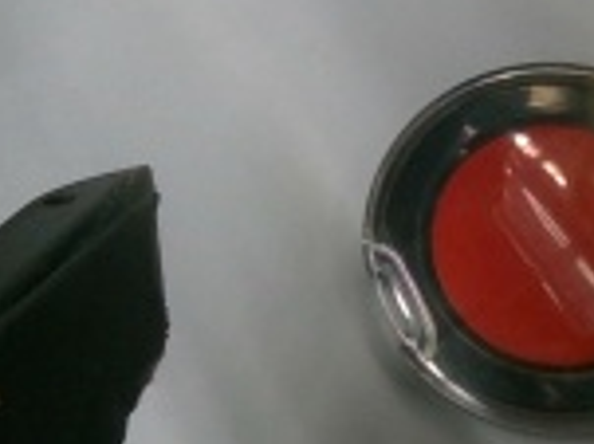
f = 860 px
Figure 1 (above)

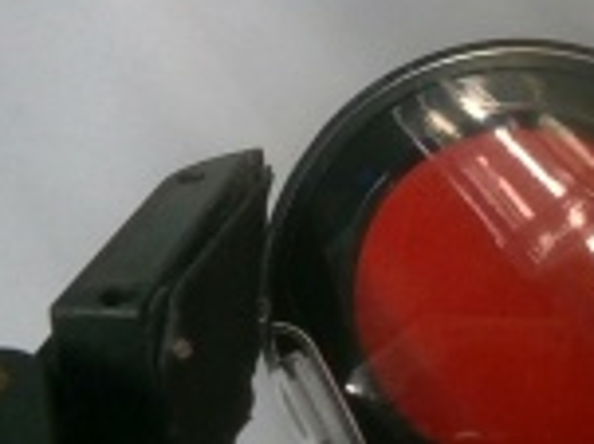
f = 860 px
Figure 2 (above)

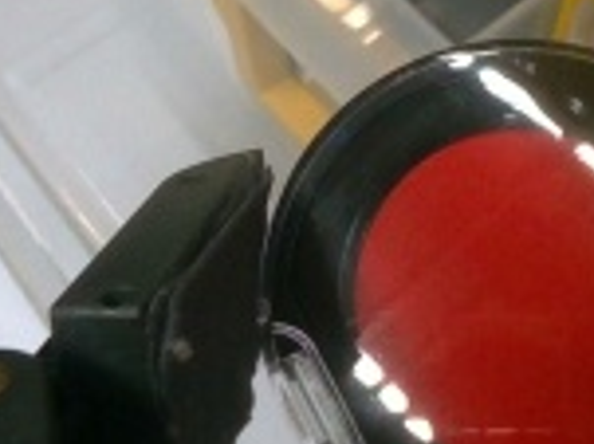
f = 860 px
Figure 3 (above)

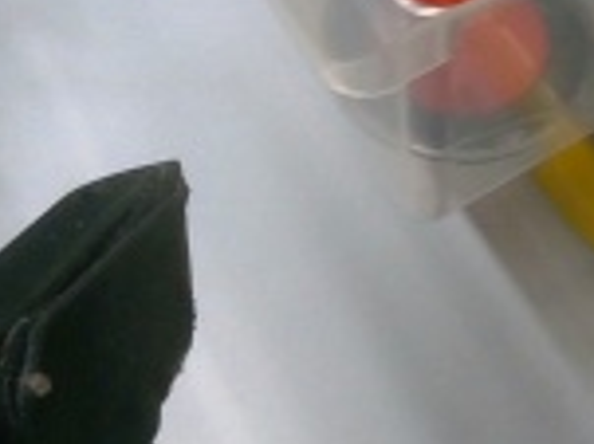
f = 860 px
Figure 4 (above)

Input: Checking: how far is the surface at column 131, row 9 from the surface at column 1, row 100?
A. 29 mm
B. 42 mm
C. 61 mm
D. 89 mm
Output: C.
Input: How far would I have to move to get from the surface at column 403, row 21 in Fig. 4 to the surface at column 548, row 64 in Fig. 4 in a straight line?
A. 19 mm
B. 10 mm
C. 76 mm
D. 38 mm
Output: D.
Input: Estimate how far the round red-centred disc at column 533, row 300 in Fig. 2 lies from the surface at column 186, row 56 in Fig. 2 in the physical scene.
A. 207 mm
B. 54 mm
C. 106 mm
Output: C.
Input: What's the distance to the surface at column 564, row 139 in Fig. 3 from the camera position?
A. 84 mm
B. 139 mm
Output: A.
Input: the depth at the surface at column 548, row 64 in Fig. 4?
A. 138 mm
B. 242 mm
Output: A.
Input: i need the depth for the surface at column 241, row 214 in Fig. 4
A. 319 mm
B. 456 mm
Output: A.
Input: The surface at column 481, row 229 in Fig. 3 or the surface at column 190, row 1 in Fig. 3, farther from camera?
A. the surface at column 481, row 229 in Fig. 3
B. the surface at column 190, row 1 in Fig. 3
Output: B.
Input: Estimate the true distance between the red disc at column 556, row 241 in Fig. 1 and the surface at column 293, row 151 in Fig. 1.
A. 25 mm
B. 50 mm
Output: B.
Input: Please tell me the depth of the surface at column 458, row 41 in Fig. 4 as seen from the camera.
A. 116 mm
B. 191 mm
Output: A.
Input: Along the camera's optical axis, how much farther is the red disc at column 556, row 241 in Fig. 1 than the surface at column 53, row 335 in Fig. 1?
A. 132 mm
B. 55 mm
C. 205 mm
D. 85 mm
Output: B.
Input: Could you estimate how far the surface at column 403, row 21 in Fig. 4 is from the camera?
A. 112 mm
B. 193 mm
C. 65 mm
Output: A.
